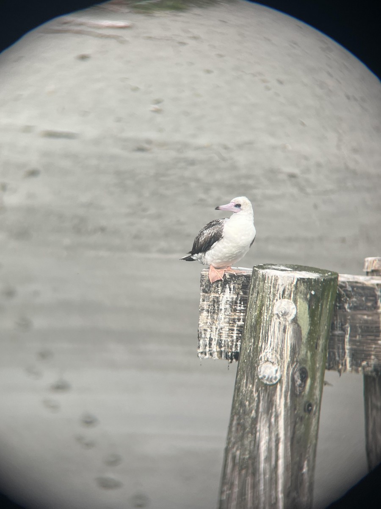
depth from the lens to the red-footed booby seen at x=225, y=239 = 259 centimeters
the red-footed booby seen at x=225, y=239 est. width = 22 centimeters
